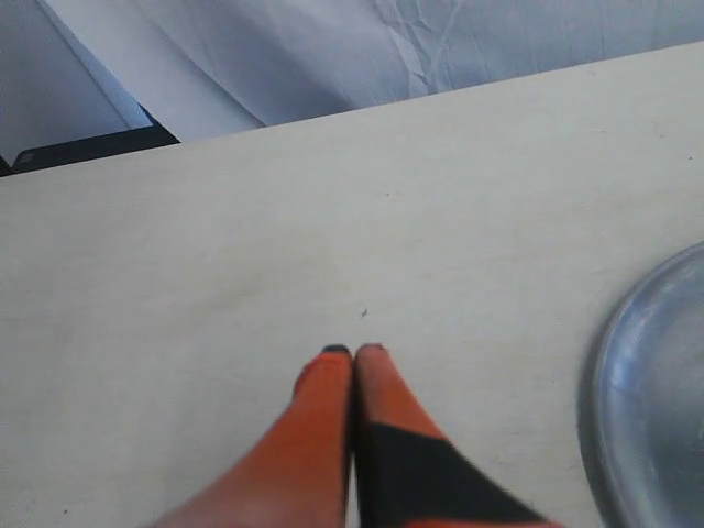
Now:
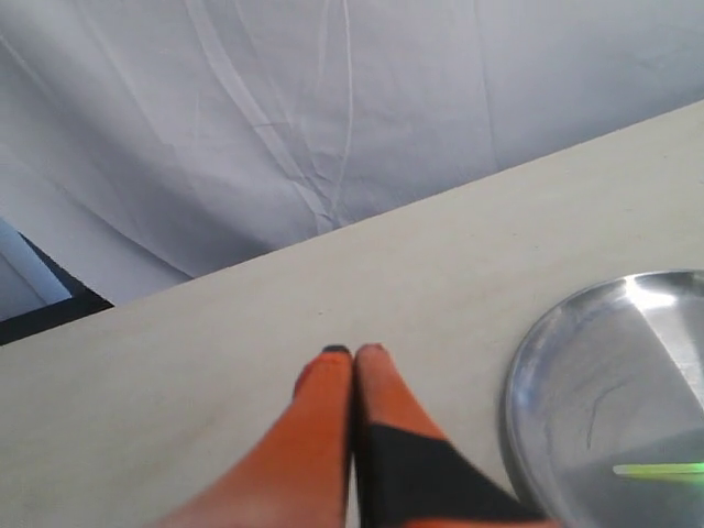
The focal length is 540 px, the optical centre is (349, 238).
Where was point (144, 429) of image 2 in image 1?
[178, 287]
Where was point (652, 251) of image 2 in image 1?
out of view
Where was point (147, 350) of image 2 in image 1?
[196, 201]
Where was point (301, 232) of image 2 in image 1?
[390, 93]
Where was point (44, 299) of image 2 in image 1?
[128, 123]
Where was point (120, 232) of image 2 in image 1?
[191, 62]
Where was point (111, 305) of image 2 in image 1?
[177, 141]
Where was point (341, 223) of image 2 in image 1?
[438, 88]
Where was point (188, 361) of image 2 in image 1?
[235, 222]
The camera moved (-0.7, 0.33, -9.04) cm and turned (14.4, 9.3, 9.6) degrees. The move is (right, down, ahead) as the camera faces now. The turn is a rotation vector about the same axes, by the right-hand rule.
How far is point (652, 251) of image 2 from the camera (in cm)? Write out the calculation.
Same point in image 1: out of view, so can't triangulate
Depth by eye ≈ 48.8 cm
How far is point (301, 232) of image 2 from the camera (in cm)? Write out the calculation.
Same point in image 1: (390, 93)
Lens distortion: small
Without the rotation = (390, 93) rotated by (-14.4, -9.3, -9.6) degrees = (289, 234)
Shift in x = 289 − 301 = -12 px
Pixels from centre = 289 − 349 = -60 px
Depth = (focal length × move right − pixels from centre × move ahead) ÷ shift = (540 × (-0.7) − (-60) × (-9.04)) ÷ (-12) = (-378 − 542.4) ÷ (-12) = -920.4 ÷ (-12) = 76.7 cm
